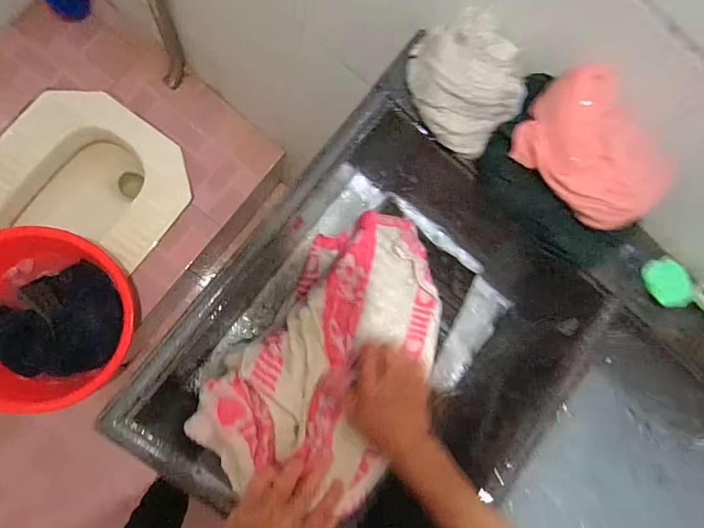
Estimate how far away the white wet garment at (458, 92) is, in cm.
39.7
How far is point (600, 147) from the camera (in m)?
0.34
